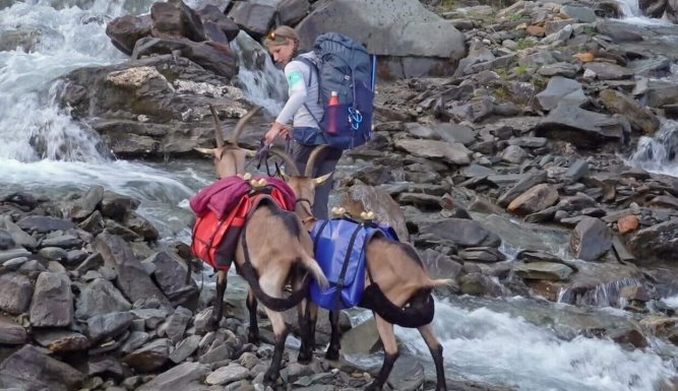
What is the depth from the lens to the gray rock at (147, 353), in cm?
687.1
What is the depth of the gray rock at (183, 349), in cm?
695.3
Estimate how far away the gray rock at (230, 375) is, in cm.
652.7
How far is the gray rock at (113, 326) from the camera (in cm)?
700.0
